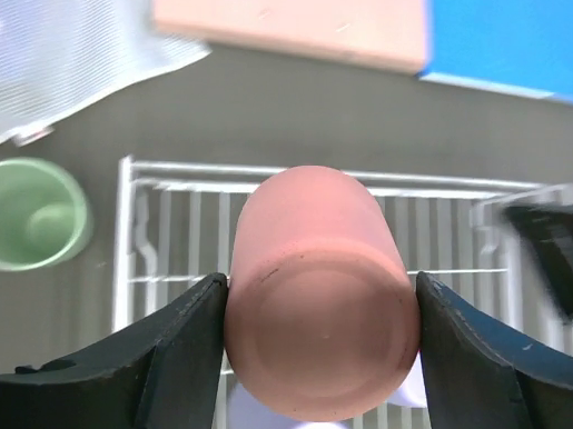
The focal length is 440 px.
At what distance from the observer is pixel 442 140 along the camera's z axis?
1.746 feet

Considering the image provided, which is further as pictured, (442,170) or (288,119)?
(442,170)

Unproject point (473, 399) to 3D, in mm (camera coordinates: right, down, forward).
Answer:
(38, 37, 84)

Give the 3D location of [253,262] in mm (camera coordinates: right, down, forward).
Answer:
(-10, 14, 128)

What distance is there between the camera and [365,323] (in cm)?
12.9

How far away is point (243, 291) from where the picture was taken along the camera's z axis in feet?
0.42

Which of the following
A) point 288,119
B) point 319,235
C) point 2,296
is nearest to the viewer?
point 319,235

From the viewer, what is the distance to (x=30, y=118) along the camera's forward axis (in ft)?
1.36

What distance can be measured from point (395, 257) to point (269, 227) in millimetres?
41

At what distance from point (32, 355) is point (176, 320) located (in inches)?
14.49

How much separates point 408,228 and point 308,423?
288mm

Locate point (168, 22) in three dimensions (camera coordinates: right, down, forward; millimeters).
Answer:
(-117, -191, 446)

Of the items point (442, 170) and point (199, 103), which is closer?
point (199, 103)

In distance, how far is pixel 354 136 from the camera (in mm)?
503

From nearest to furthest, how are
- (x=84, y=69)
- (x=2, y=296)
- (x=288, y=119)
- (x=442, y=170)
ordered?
(x=2, y=296) < (x=84, y=69) < (x=288, y=119) < (x=442, y=170)

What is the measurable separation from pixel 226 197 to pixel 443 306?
0.37m

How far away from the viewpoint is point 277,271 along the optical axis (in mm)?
125

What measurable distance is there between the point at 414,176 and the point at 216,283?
426 millimetres

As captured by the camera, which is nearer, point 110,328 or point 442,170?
point 110,328

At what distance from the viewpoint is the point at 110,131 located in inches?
17.32

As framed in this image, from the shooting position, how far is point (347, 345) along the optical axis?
0.13 meters

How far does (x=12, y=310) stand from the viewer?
0.40 metres

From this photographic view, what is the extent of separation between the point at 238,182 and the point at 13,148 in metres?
0.21
